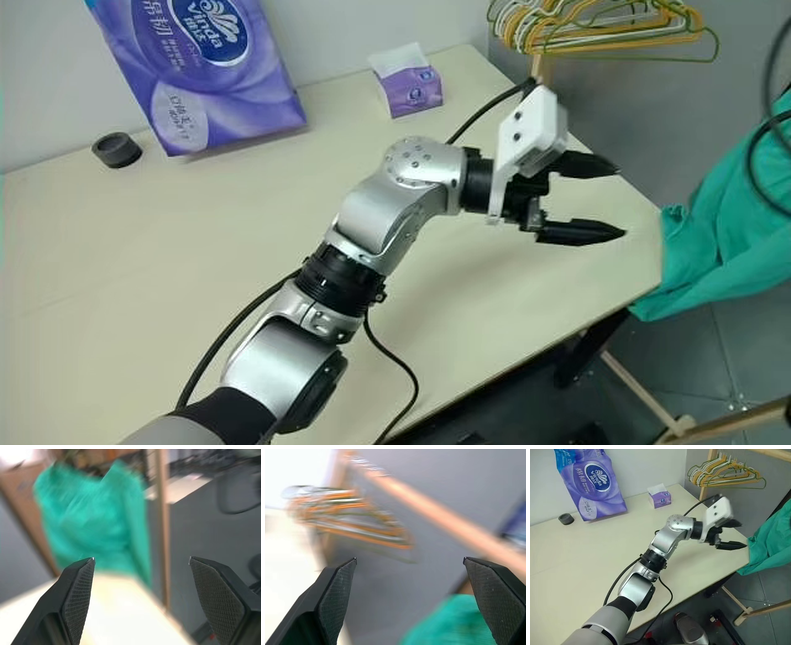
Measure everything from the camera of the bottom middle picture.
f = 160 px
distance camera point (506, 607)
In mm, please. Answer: 68 mm
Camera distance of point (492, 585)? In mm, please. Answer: 76 mm
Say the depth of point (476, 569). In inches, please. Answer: 3.6 in
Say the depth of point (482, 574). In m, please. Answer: 0.085 m
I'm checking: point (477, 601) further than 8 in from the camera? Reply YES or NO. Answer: NO
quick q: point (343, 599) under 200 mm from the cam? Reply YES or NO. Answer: YES
